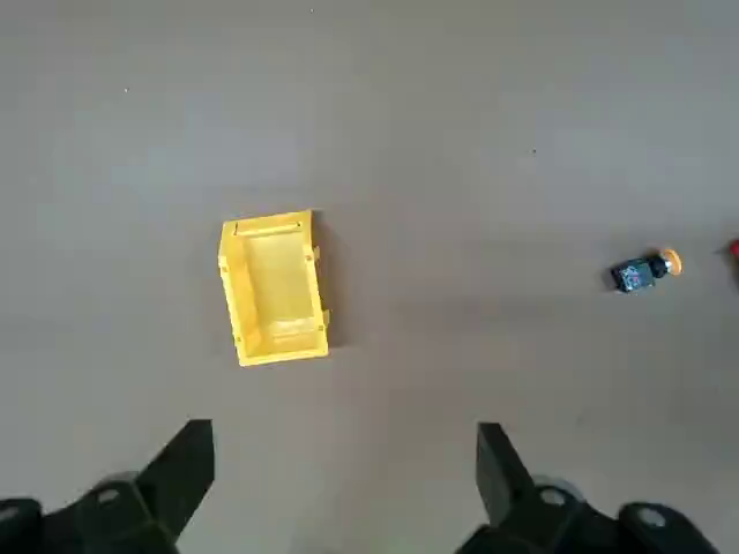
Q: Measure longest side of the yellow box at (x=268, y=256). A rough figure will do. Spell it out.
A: nineteen centimetres
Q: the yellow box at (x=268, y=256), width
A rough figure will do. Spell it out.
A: twelve centimetres
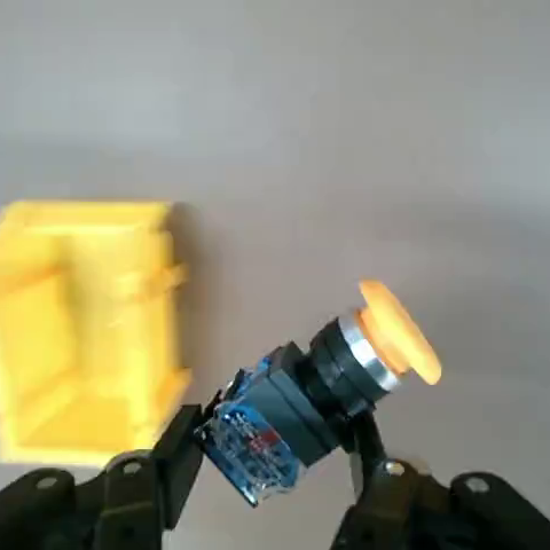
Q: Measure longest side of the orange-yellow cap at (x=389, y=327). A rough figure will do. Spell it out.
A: three centimetres
